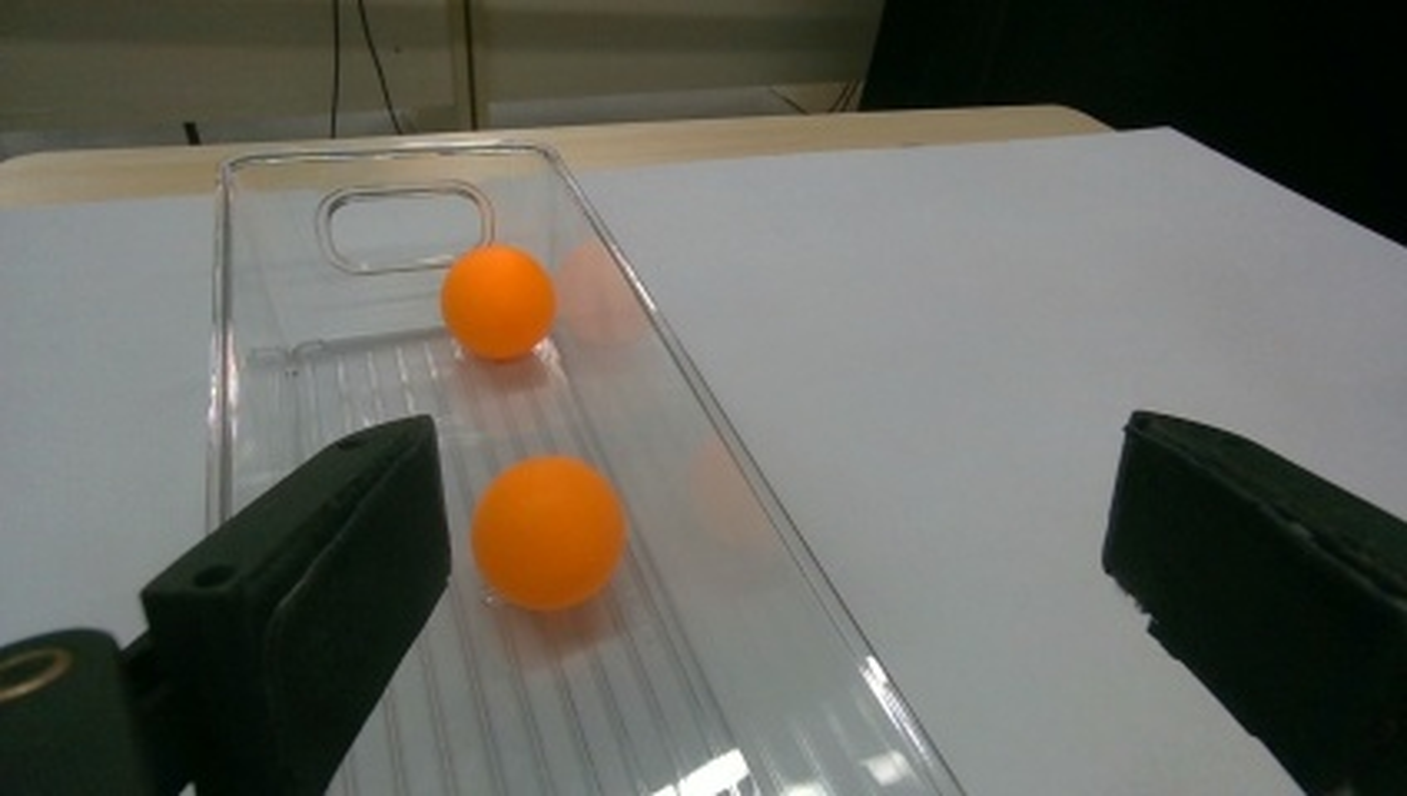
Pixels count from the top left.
Give your best guess for how wide the orange ball at pixel (x=549, y=515) is. [millimeters] Answer: 39
